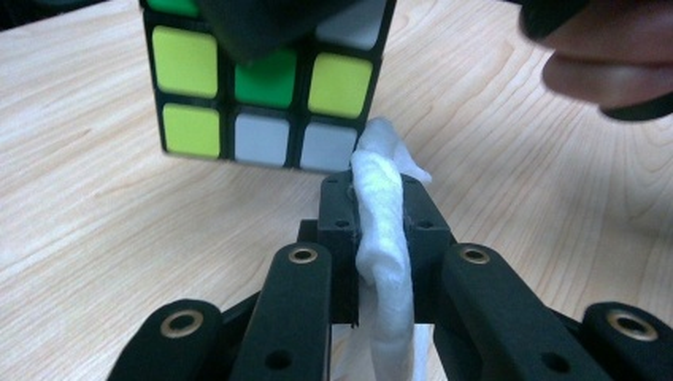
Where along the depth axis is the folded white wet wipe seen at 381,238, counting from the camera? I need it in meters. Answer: ~0.076 m
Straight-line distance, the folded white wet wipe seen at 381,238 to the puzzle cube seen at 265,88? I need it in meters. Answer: ~0.046 m
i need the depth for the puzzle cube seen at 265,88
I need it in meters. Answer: ~0.086 m
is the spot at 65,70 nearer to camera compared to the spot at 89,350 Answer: no
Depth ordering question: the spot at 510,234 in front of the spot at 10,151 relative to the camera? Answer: yes
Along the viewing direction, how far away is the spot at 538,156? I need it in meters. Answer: ~0.207 m
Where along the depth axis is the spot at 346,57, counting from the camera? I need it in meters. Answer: ~0.082 m
